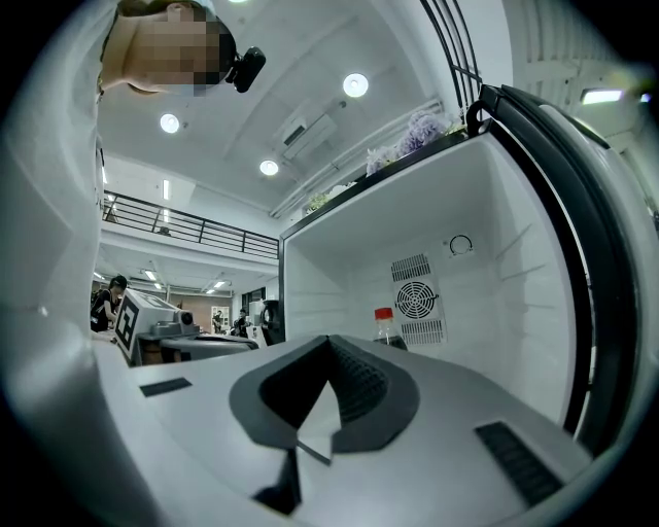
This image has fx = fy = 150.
> whats closer to the camera the bottle at 386,329 or the point at 392,131
Comparing the bottle at 386,329 with the point at 392,131, the nearer to the camera is the bottle at 386,329.
> Which one is deeper in the image, the point at 305,224 or the point at 428,198?
Of the pair the point at 428,198 and the point at 305,224, the one farther out is the point at 305,224.
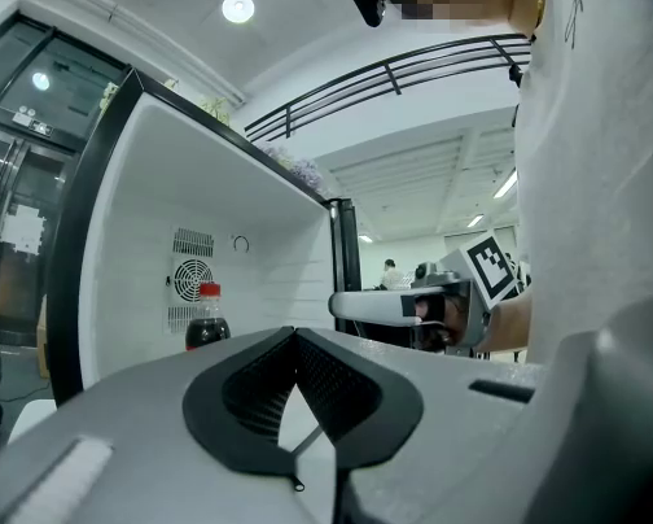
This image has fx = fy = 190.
> whats closer to the camera the point at 266,57 or the point at 179,204
Comparing the point at 266,57 with the point at 179,204, the nearer to the camera is the point at 179,204.
> Which one is deeper in the image, the point at 354,244 or the point at 130,305?
Of the pair the point at 130,305 and the point at 354,244, the one farther out is the point at 354,244.
